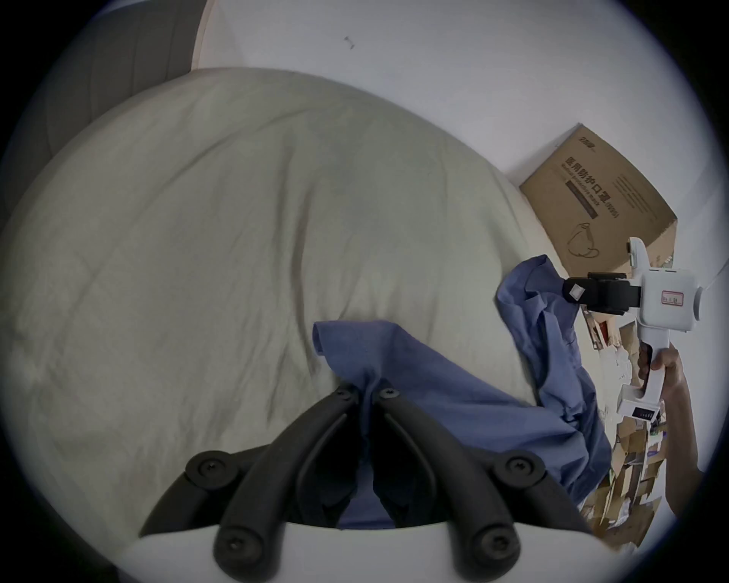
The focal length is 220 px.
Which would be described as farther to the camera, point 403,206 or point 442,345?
point 403,206

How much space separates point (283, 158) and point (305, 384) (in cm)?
21.0

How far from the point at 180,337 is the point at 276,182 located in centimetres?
14.6

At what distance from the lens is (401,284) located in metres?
0.168

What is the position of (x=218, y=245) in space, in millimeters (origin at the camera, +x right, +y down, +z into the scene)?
(-97, -32, 121)

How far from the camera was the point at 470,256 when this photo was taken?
0.232 meters

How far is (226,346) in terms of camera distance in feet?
0.327

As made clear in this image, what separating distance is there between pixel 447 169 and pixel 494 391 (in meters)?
0.387

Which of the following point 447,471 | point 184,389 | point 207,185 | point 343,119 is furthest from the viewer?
point 343,119

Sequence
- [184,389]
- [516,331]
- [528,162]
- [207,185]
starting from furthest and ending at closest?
[528,162] → [516,331] → [207,185] → [184,389]

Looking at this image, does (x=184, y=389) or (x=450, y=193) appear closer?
(x=184, y=389)

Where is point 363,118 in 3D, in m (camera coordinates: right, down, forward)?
(-0.003, -0.337, 0.331)

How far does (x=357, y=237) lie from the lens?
0.171 metres

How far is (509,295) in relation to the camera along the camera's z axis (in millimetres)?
228

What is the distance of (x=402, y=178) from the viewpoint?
0.833 ft

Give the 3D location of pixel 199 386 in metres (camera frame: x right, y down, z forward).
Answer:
(-0.086, 0.049, 0.084)

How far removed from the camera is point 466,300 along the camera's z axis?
0.193m

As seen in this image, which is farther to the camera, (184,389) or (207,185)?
(207,185)

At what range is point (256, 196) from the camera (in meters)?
0.150

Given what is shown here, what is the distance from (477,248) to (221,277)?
10.75 inches

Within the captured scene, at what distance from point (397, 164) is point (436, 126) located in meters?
0.574

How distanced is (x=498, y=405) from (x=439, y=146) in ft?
1.768

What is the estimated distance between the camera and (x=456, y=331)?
0.171 m
